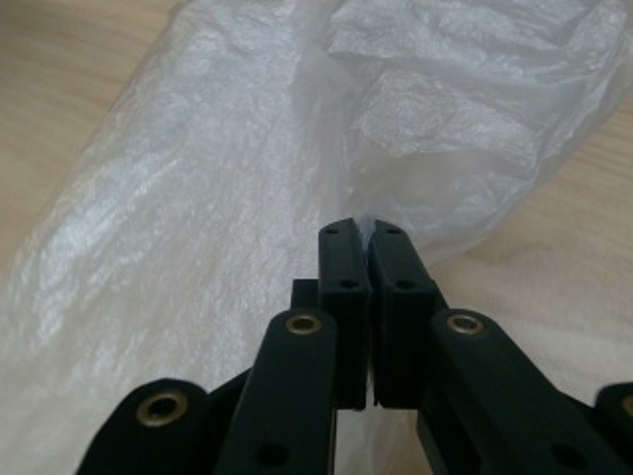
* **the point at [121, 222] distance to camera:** 15.1 cm
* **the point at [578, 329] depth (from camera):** 12.0 cm
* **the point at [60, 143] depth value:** 17.6 cm
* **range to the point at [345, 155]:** 14.6 cm
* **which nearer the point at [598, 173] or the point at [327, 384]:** the point at [327, 384]
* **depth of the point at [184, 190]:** 15.6 cm
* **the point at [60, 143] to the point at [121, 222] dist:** 5.6 cm
